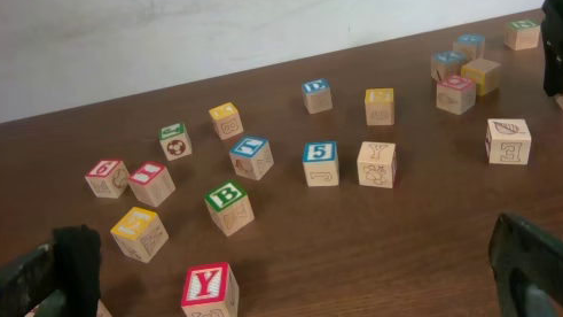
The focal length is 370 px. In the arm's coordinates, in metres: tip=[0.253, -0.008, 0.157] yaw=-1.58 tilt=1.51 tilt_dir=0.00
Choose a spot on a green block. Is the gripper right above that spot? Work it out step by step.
Green block: at (228, 194)
Going straight down, the gripper lands: below the picture
Gap right in the picture ~ -0.074 m
Gap up in the picture ~ 0.179 m
Picture right, in the arm's axes = (cos(yaw), sin(yaw)) = (cos(-1.58), sin(-1.58)) = (-0.009, -1.000)
Picture up, in the arm's axes = (-sin(yaw), cos(yaw)) = (1.000, -0.009)
Move = gap right * picture right + gap up * picture up = -0.074 * (-0.009, -1.000) + 0.179 * (1.000, -0.009) = (0.180, 0.072) m
New position = tip + move = (0.253, -0.008) + (0.180, 0.072) = (0.433, 0.064) m
Distance to move = sqrt(0.180**2 + 0.072**2) = 0.194 m
Lined up (within 0.02 m)? 0.194 >= 0.02, so no
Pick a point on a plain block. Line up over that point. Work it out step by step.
Plain block: at (508, 139)
Going straight down, the gripper lands: below the picture
Gap right in the picture ~ 0.170 m
Gap up in the picture ~ 0.197 m
Picture right, in the arm's axes = (cos(yaw), sin(yaw)) = (cos(-1.58), sin(-1.58)) = (-0.009, -1.000)
Picture up, in the arm's axes = (-sin(yaw), cos(yaw)) = (1.000, -0.009)
Move = gap right * picture right + gap up * picture up = 0.170 * (-0.009, -1.000) + 0.197 * (1.000, -0.009) = (0.195, -0.172) m
New position = tip + move = (0.253, -0.008) + (0.195, -0.172) = (0.448, -0.180) m
Distance to move = sqrt(0.195**2 + (-0.172)**2) = 0.260 m
Lined up before the move (within 0.02 m)? 0.260 >= 0.02, so no
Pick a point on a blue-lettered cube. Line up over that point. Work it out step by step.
Blue-lettered cube: at (251, 155)
Going straight down, the gripper lands: below the picture
Gap right in the picture ~ -0.057 m
Gap up in the picture ~ 0.230 m
Picture right, in the arm's axes = (cos(yaw), sin(yaw)) = (cos(-1.58), sin(-1.58)) = (-0.009, -1.000)
Picture up, in the arm's axes = (-sin(yaw), cos(yaw)) = (1.000, -0.009)
Move = gap right * picture right + gap up * picture up = -0.057 * (-0.009, -1.000) + 0.230 * (1.000, -0.009) = (0.231, 0.055) m
New position = tip + move = (0.253, -0.008) + (0.231, 0.055) = (0.484, 0.047) m
Distance to move = sqrt(0.231**2 + 0.055**2) = 0.237 m
Lined up before the move (within 0.02 m)? 0.237 >= 0.02, so no
